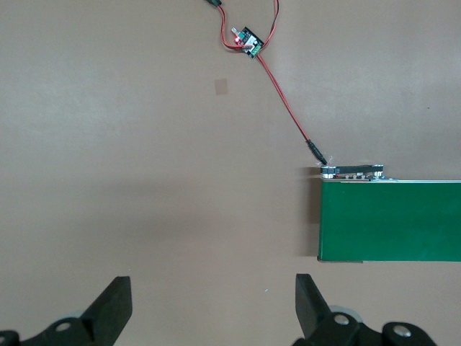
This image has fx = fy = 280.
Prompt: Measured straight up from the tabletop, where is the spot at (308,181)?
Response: 0 mm

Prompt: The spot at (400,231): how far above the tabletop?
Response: 71 mm

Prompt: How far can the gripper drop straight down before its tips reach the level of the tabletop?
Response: 411 mm

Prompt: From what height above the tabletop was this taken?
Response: 564 mm

